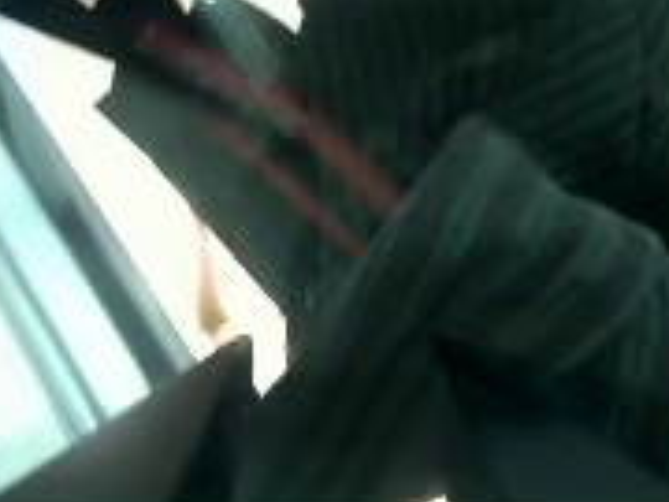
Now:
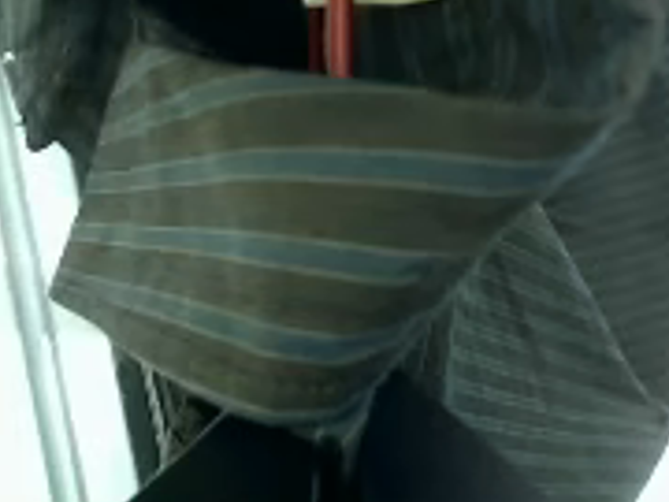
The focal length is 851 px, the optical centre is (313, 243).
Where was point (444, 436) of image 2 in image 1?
on the gripper
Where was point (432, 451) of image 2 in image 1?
on the gripper
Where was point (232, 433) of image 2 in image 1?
on the gripper
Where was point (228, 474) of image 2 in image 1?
on the gripper
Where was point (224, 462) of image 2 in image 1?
on the gripper
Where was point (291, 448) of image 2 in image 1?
on the gripper
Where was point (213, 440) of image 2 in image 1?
on the gripper
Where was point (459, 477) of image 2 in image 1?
on the gripper
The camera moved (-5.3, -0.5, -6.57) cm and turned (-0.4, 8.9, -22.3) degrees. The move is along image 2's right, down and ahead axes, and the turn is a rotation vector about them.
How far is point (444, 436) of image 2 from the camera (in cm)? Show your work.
In image 1: it moves with the camera, so can't triangulate
Depth by eye ≈ 11.9 cm
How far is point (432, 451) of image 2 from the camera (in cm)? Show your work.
In image 1: it moves with the camera, so can't triangulate
Depth by eye ≈ 11.5 cm
